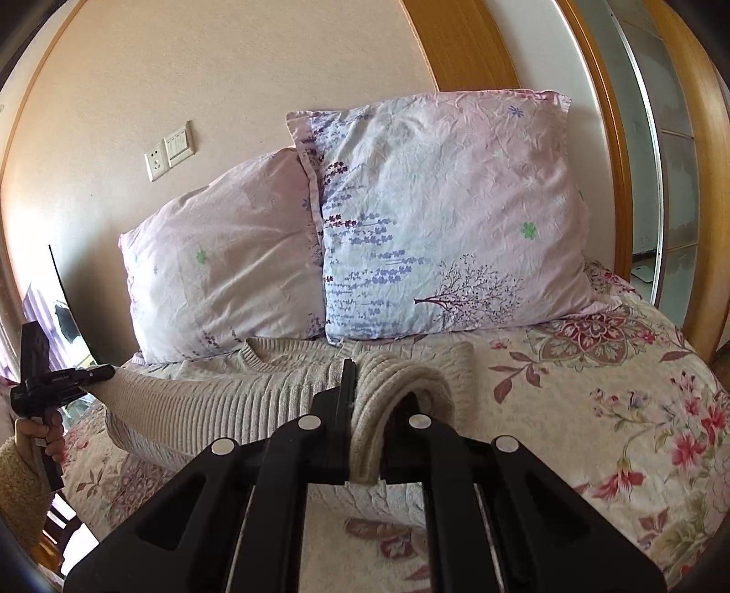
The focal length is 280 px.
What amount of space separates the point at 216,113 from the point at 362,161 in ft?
1.218

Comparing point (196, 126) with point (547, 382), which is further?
point (196, 126)

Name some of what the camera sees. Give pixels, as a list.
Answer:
- sweater (227, 392)

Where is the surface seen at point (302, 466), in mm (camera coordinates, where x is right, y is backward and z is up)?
(-16, -62, -44)

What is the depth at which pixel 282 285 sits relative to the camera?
1.459 ft

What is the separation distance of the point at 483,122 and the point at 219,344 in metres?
0.581

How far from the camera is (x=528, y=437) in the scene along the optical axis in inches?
7.94

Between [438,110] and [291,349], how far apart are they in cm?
45.1

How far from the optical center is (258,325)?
45.2cm

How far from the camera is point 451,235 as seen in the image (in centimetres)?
34.2

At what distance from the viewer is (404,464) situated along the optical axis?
65 millimetres

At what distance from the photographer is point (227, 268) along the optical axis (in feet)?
1.397

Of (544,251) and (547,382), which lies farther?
(544,251)

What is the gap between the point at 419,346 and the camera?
1.202 ft

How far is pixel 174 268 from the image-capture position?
0.424 meters

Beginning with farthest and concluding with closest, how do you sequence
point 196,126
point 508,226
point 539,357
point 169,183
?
point 169,183 > point 196,126 > point 508,226 > point 539,357

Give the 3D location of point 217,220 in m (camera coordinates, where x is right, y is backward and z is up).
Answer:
(-0.245, -0.412, 0.127)

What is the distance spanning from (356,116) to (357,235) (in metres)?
0.200
